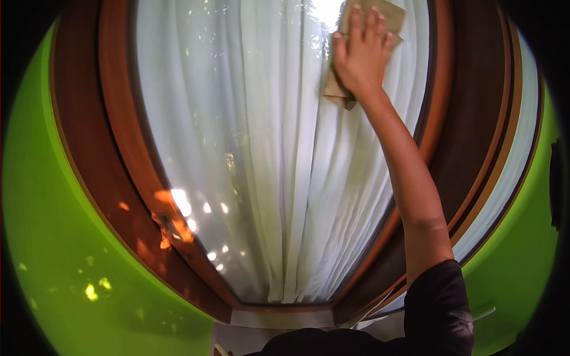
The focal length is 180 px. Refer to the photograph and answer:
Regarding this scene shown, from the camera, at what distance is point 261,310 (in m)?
1.167

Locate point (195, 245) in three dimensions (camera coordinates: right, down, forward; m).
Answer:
(-0.317, 0.220, 0.581)

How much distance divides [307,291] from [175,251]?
2.631ft

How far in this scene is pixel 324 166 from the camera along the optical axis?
41.4cm

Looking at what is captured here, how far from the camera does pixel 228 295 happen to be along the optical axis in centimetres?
93.7

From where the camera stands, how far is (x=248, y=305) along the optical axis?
114.8 centimetres

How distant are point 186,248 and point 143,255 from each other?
168 mm

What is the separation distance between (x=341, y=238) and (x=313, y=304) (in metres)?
0.849

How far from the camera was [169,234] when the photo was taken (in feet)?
1.774

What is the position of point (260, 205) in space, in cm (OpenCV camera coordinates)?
(-6.4, 5.7, 50.1)

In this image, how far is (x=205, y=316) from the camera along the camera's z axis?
3.288 ft

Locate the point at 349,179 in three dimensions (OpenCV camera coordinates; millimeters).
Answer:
(162, -12, 432)

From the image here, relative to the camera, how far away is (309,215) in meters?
0.514

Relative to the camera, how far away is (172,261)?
0.561 m

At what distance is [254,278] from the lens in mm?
935

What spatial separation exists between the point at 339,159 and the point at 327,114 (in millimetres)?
103

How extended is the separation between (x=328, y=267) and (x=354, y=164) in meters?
0.565
